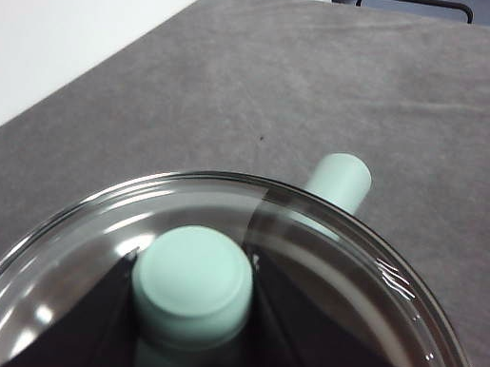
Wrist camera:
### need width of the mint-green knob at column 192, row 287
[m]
Roughly 0.028 m

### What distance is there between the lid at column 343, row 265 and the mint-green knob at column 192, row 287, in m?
Roughly 0.083 m

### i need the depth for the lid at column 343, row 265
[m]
Roughly 0.163 m

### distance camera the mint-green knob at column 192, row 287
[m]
Roughly 0.102 m

